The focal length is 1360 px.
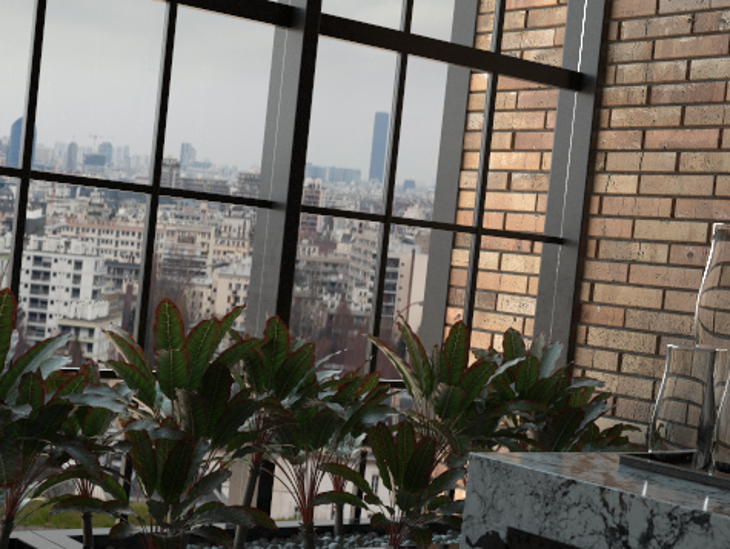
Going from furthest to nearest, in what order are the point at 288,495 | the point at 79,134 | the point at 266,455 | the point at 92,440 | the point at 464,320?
the point at 464,320, the point at 288,495, the point at 266,455, the point at 79,134, the point at 92,440

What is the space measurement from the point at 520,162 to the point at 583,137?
26cm

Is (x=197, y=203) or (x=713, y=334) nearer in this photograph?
(x=713, y=334)

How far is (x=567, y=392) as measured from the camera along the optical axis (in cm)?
397

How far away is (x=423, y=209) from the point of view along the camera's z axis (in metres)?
4.30

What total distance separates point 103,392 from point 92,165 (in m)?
0.76

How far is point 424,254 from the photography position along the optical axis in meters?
4.31

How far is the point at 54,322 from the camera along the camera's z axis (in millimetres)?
3492

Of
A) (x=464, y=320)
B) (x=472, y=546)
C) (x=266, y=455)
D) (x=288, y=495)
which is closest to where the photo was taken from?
(x=472, y=546)

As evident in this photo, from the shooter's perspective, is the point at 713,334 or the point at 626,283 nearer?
the point at 713,334

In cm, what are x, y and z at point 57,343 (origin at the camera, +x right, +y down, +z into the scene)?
(-68, 15, 297)

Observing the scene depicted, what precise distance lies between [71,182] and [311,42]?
2.71 feet

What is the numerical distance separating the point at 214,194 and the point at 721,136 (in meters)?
1.60

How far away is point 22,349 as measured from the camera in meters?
3.44

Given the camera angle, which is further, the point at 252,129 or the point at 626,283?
the point at 626,283

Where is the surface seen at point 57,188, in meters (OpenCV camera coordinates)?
(-0.79, -0.22, 3.47)

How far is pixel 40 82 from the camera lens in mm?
3419

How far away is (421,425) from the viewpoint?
12.5 feet

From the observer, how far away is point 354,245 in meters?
4.12

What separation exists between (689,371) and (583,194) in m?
2.40

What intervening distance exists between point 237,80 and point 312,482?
1132mm

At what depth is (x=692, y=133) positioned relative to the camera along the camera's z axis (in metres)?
4.37

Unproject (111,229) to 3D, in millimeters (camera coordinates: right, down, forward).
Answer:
(-674, -119, 3581)
